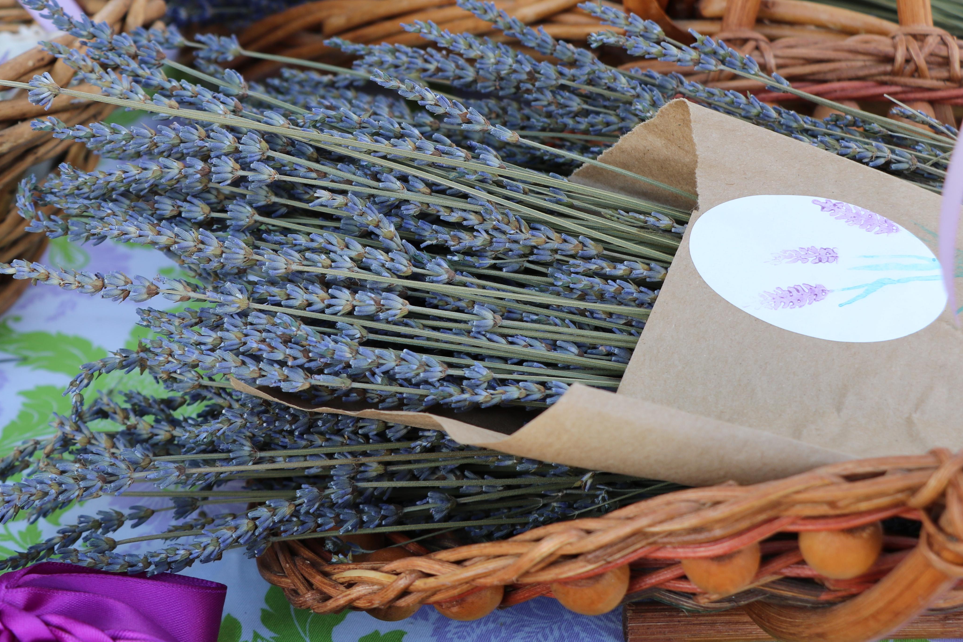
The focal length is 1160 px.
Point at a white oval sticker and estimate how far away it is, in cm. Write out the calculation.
Pixel: (819, 268)
Opposite edges: (693, 234), (943, 299)
Size in pixels = sqrt((943 - 693)^2 + (299 - 234)^2) = 258 px
Actual size: about 6.3 cm
Depth = focal length * actual size / size in pixels = 1160 * 6.3 / 258 = 28.3 cm
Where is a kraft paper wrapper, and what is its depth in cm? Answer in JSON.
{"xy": [762, 367], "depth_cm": 26.5}
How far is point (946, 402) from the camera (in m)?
0.255
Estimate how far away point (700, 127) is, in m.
0.301
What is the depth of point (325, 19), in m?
0.430
